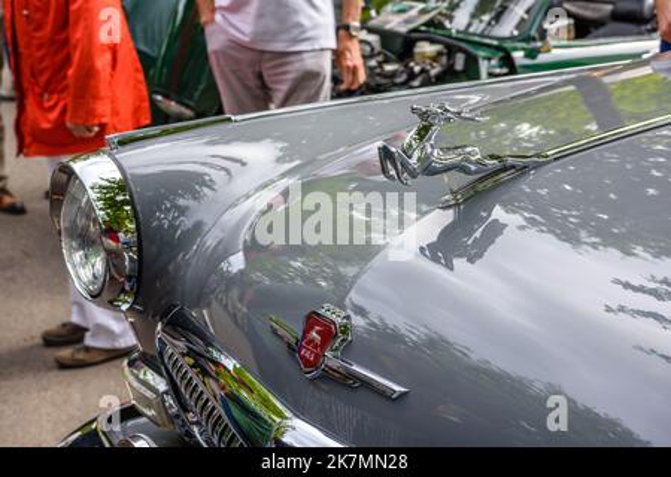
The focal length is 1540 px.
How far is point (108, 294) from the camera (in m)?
2.136
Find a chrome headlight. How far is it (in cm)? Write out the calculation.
Position in the image: (96, 228)
Endpoints: (79, 157), (115, 307)
Apparent size = √((115 - 79)² + (307 - 157)²) = 154 px
True size ≈ 21.5 cm
Depth = focal length × true size / apparent size = 1540 × 21.5 / 154 = 215.0 cm
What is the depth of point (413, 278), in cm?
184.3
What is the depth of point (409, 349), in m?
1.779
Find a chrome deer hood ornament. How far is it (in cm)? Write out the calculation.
Position in the image: (434, 155)
Endpoints: (377, 148), (528, 161)
Apparent size = √((528 - 377)² + (161 - 148)²) = 152 px
True size ≈ 19.1 cm
Depth = focal length × true size / apparent size = 1540 × 19.1 / 152 = 193.5 cm
